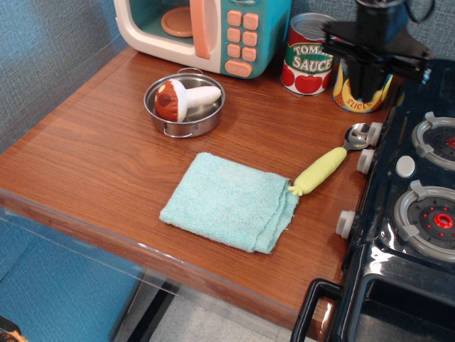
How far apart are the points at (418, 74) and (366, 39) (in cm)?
5.4
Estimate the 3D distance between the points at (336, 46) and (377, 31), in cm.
5.5
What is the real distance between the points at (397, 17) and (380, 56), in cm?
3.5
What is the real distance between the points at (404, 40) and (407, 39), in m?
0.004
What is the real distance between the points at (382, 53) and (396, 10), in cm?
4.1
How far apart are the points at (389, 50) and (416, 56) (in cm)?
2.3
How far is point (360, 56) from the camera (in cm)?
40.0
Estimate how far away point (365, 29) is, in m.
0.370
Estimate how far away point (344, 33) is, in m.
0.396
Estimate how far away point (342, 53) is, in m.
0.413
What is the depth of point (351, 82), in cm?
41.9
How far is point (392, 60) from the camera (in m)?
0.389
